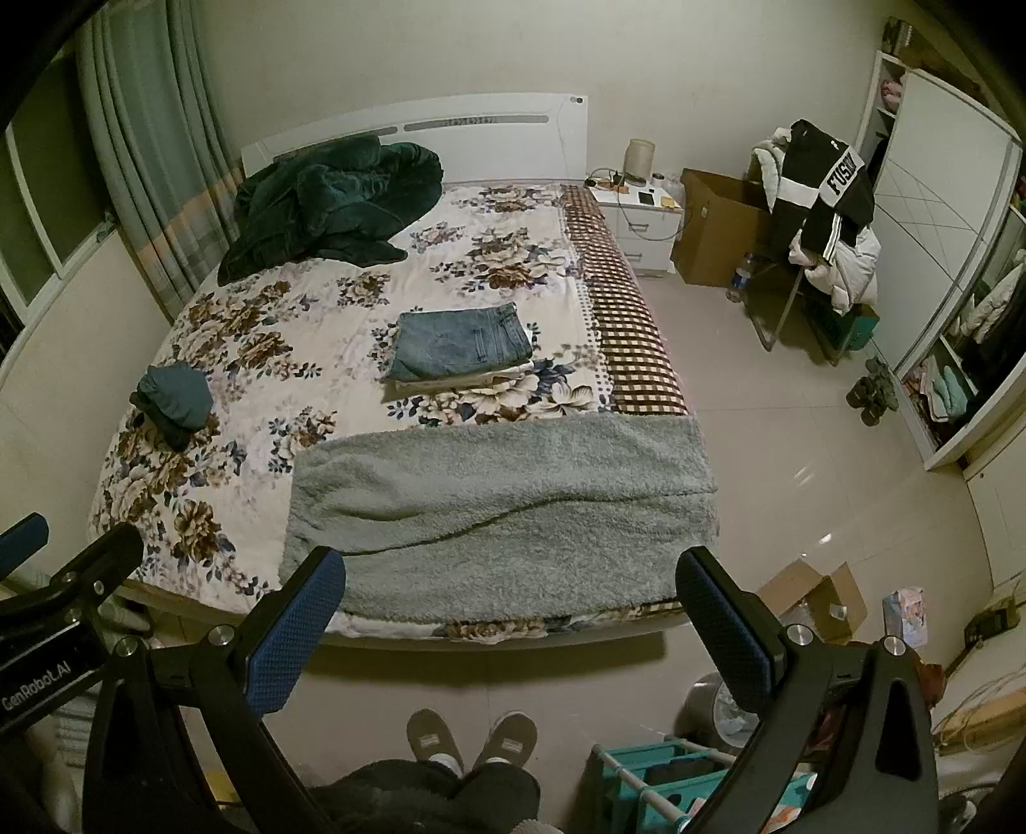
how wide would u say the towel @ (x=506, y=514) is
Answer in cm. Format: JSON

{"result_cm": 40.4}

